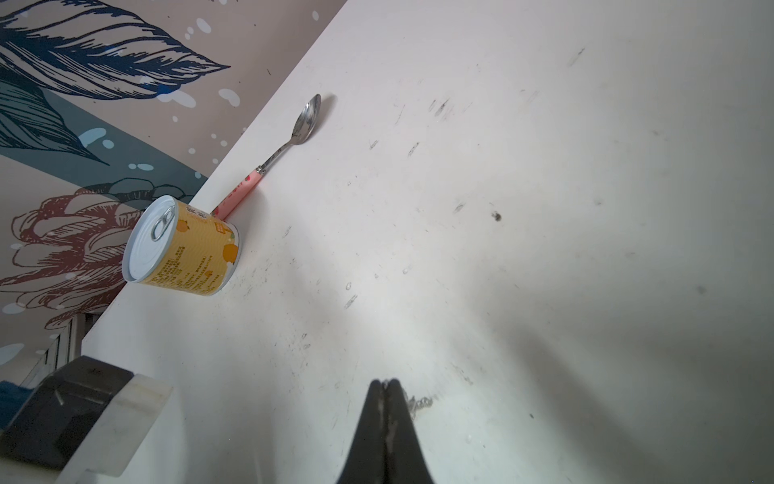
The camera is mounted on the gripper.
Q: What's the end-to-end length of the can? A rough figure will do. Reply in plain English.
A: The true length of the can, not its pixel size, is 10 cm.
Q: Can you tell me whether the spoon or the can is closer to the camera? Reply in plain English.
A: Of the two, the spoon and the can, the one nearest the camera is the can.
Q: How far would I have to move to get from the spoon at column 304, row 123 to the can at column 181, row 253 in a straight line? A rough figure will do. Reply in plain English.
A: The segment joining the spoon at column 304, row 123 and the can at column 181, row 253 has a length of 16 cm.
